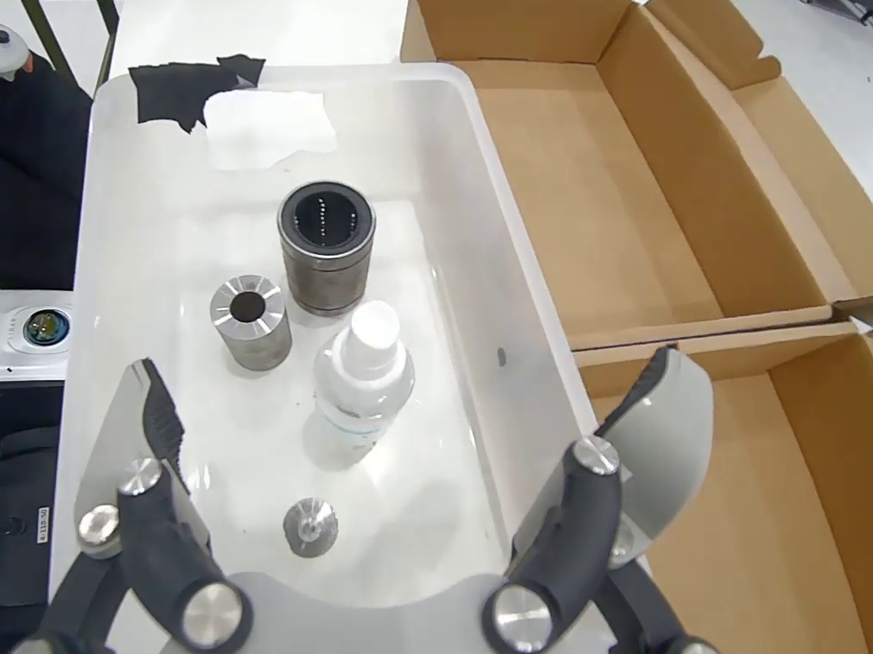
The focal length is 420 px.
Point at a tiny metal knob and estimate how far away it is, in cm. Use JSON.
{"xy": [310, 525], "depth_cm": 17.6}
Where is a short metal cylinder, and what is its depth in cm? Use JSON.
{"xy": [251, 324], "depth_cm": 21.0}
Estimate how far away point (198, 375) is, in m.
0.246
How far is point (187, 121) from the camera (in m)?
0.225
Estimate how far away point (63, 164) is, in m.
0.512
